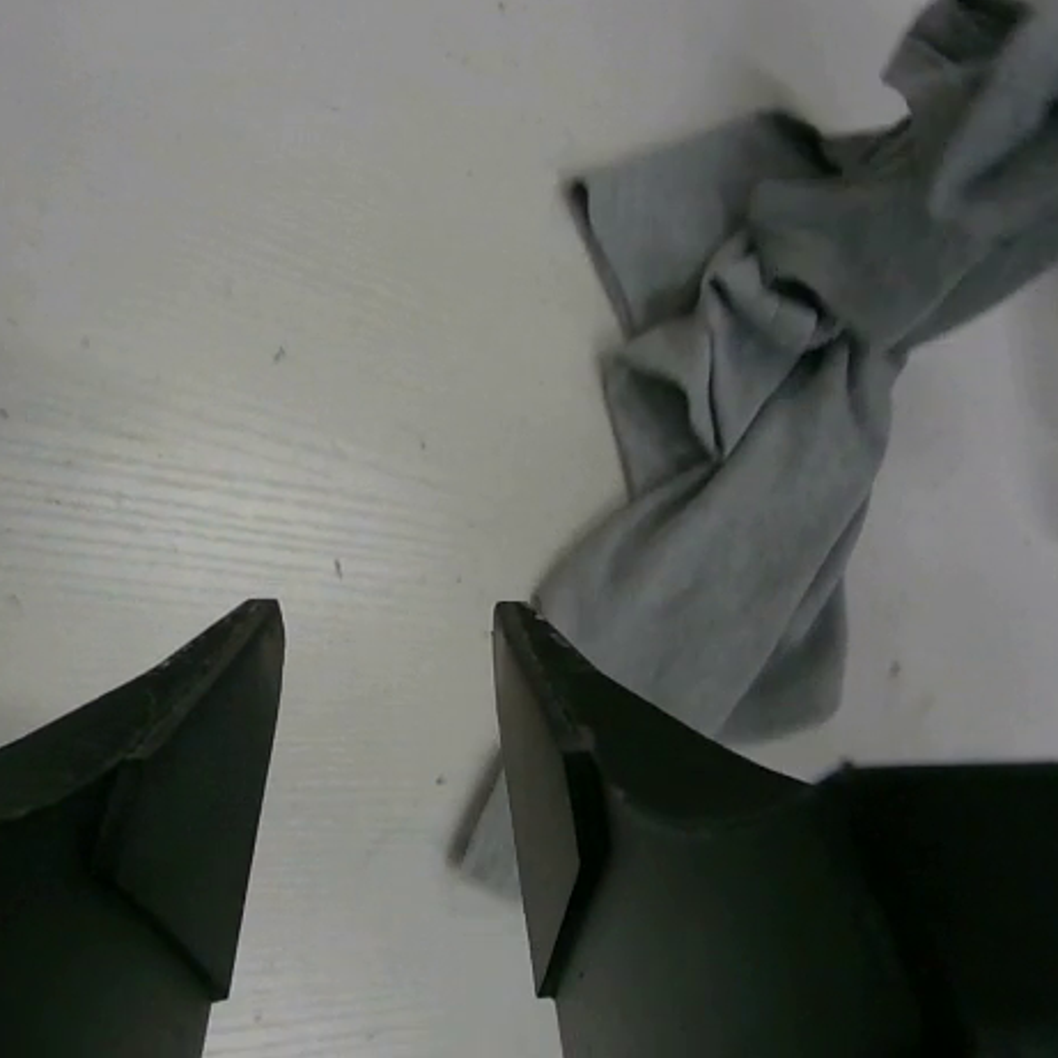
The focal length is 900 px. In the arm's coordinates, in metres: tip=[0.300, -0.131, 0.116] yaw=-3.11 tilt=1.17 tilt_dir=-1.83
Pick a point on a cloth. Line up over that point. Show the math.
Cloth: at (779, 262)
Where the gripper would land: (169, 650)
Offset right in the picture: about 0.235 m
Offset up in the picture: about 0.163 m
Picture right, in the arm's axes = (cos(yaw), sin(yaw)) = (cos(-3.11), sin(-3.11)) = (-1.000, -0.032)
Picture up, in the arm's axes = (-sin(yaw), cos(yaw)) = (0.032, -1.000)
Move = offset right * picture right + offset up * picture up = 0.235 * (-1.000, -0.032) + 0.163 * (0.032, -1.000) = (-0.230, -0.171) m
Goal = tip + move = (0.300, -0.131) + (-0.230, -0.171) = (0.070, -0.302) m
Distance to move = sqrt((-0.230)^2 + (-0.171)^2) = 0.287 m
Lined up before moving (within 0.02 m)? 0.287 >= 0.02, so no
